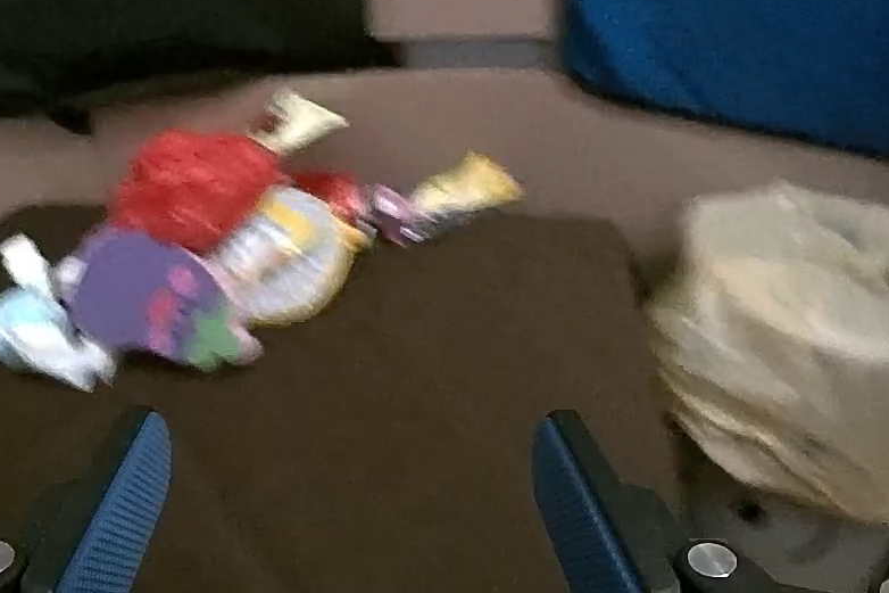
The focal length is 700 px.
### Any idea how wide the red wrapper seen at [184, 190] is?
Roughly 79 mm.

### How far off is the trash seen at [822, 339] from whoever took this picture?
Roughly 310 mm.

